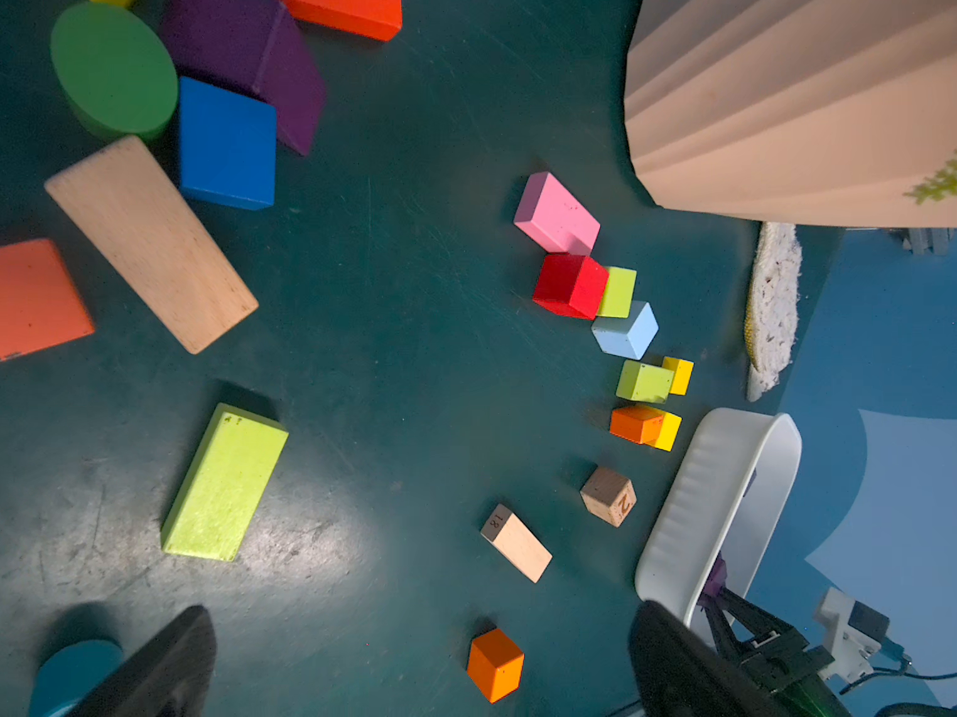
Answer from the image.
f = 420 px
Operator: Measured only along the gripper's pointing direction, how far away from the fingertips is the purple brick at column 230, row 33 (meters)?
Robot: 0.113
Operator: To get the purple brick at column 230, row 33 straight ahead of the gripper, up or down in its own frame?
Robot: up
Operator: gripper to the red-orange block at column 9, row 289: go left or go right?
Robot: left
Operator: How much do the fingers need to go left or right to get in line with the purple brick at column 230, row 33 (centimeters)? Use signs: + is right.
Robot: -6.4
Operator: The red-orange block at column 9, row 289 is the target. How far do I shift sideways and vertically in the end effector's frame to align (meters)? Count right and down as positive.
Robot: -0.126, -0.052
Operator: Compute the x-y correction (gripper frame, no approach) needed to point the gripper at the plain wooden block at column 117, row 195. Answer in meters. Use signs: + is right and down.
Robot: -0.091, -0.076
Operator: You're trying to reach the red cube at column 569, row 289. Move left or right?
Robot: right
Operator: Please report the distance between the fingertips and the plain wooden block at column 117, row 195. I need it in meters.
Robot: 0.140
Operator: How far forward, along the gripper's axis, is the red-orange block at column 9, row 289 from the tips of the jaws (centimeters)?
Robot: 6.4
